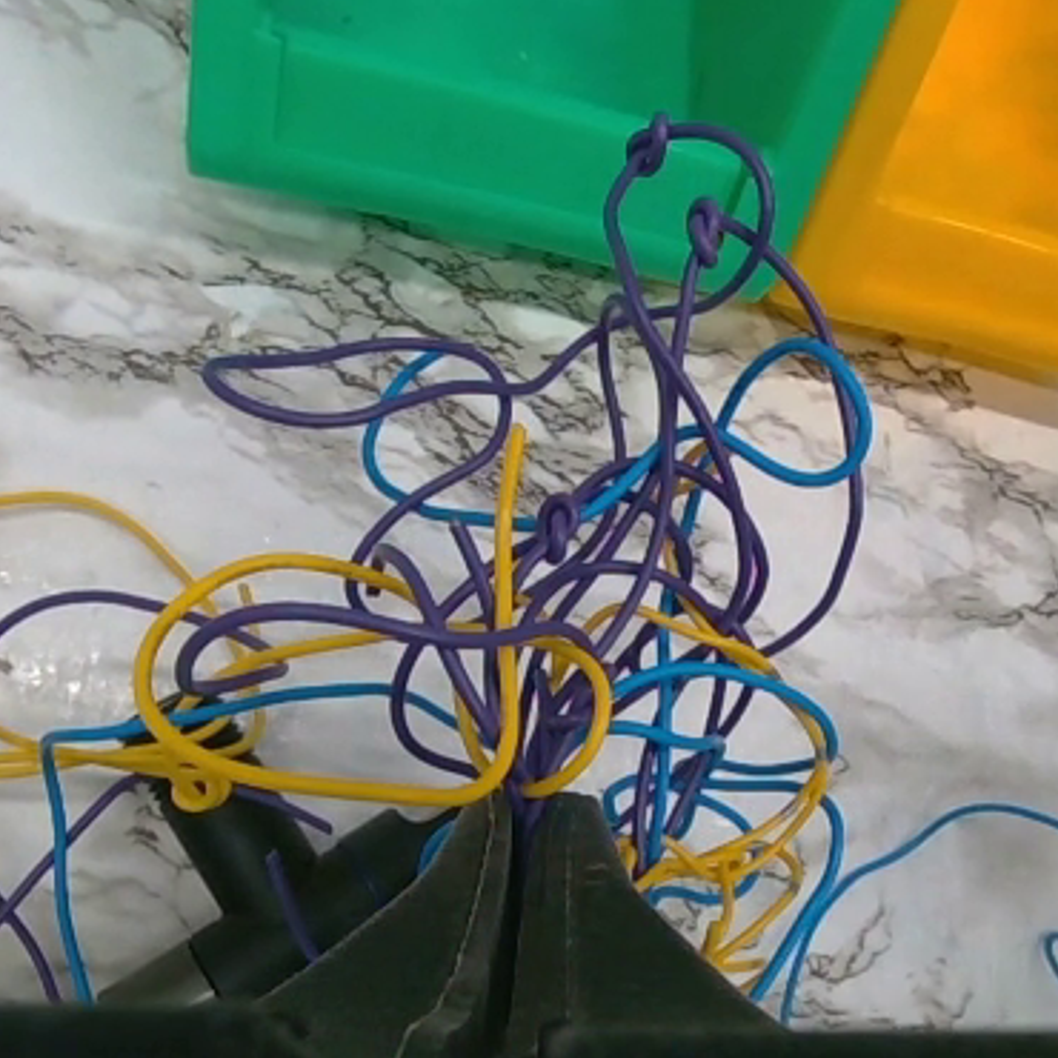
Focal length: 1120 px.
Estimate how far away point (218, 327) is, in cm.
23.0
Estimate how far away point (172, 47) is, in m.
0.23
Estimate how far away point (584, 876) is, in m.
0.11
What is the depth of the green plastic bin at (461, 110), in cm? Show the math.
Actual span ≈ 12.3 cm
Edges: (190, 122), (844, 122)
Span in pixels = 844 − 190 = 654 px
Depth = focal length × actual span ÷ span in pixels = 1120 × 12.3 ÷ 654 = 21.1 cm
